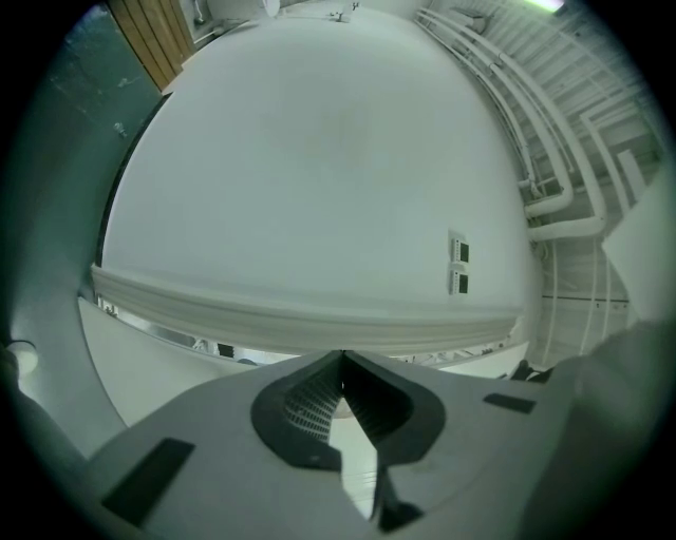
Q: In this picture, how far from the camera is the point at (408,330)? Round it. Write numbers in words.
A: Fifty-two centimetres
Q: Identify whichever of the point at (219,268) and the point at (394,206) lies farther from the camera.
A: The point at (394,206)
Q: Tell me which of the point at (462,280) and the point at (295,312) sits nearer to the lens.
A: The point at (295,312)
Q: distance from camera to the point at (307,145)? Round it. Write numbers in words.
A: Forty-eight centimetres
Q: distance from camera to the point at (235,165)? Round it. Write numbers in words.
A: Forty-three centimetres
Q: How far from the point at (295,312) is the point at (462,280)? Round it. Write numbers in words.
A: Sixty-five centimetres
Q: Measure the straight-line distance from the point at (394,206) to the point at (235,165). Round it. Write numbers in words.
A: Fifty-eight centimetres
